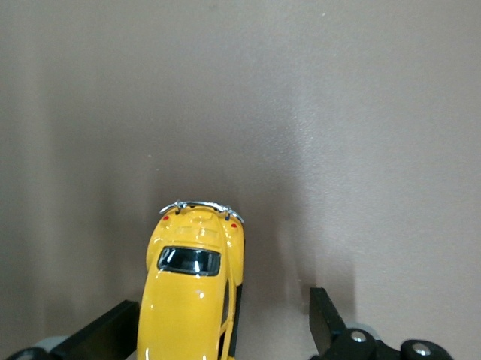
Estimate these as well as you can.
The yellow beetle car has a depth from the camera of 4.4 in.
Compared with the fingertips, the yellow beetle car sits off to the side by 0.4 in to the left.
